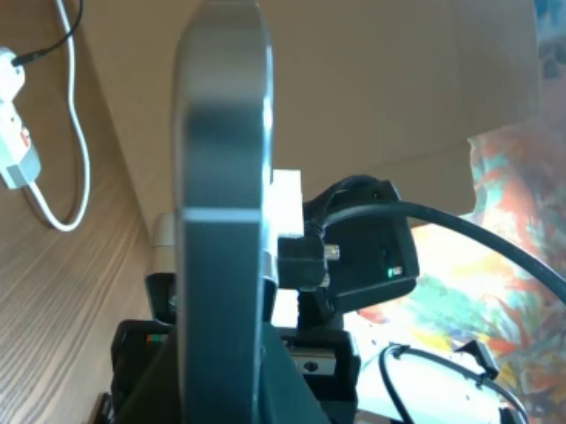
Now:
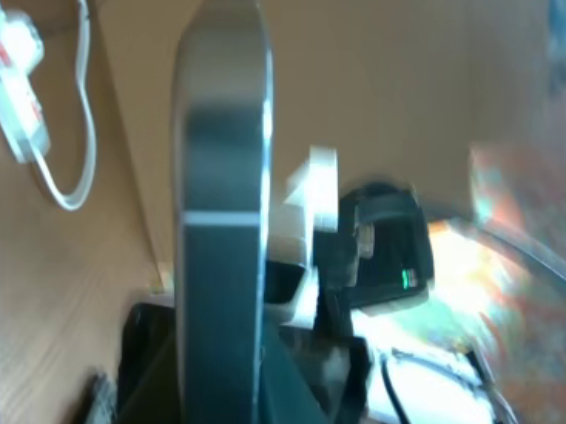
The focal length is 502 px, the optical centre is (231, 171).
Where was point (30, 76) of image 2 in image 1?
[14, 101]
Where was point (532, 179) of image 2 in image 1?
[539, 160]
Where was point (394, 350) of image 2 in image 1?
[390, 343]
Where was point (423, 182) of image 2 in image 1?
[422, 174]
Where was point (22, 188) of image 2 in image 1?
[15, 213]
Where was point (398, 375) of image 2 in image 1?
[396, 368]
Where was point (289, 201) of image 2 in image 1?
hidden
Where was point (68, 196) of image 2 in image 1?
[63, 218]
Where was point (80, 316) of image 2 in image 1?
[86, 337]
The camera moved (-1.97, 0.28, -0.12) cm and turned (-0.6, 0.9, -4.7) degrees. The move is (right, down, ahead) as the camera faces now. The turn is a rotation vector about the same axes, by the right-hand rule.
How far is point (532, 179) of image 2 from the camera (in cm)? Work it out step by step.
Match in image 1: (539, 160)
Lens distortion: small
With the camera's turn undone = (539, 160) rotated by (0.6, -0.9, 4.7) degrees = (528, 180)
Disparity in x = 528 - 532 = -4 px, too small to triangulate
Depth by eye ≈ 256.3 cm
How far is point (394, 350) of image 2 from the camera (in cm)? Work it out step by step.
Match in image 1: (390, 343)
Lens distortion: small
With the camera's turn undone = (390, 343) rotated by (0.6, -0.9, 4.7) degrees = (367, 348)
Disparity in x = 367 - 394 = -27 px
Pixels from centre = 367 - 231 = 136 px
Depth = (focal length × move right - pixels from centre × move ahead) / disparity = (502 × (-1.97) - 136 × (-0.12)) / (-27) = (-988.94 - (-16.32)) / (-27) = -972.62 / (-27) = 36.0 cm
